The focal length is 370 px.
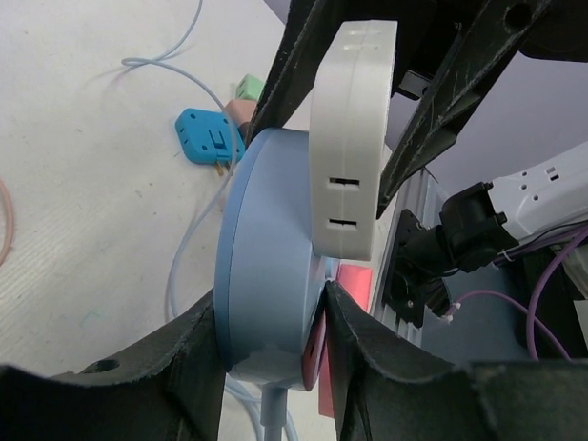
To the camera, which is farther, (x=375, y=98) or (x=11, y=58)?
(x=11, y=58)

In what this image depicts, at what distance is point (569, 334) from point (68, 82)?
860mm

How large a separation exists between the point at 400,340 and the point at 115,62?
371 mm

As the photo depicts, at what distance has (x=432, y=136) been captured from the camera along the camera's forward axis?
135 mm

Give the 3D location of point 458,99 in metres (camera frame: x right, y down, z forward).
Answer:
(0.058, -0.042, 0.128)

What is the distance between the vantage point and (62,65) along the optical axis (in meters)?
0.310

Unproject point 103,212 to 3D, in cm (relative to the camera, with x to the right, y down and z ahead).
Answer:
(-14.2, -0.6, 27.7)

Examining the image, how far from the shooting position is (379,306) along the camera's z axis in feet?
1.475

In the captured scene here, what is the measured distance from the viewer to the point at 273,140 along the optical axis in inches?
4.90

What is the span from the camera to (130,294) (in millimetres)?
263

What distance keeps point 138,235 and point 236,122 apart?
6.81 inches

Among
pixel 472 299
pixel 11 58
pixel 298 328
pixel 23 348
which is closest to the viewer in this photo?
pixel 298 328

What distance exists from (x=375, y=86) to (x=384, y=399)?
6.2 centimetres

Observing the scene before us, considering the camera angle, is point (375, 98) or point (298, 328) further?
point (298, 328)

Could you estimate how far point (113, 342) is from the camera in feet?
0.794

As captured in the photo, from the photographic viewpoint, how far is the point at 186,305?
0.287 meters

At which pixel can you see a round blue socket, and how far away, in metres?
[266,259], 0.107 metres

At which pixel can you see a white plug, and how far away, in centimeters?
(352,135), 8.4 centimeters

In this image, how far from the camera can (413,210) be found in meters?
0.631
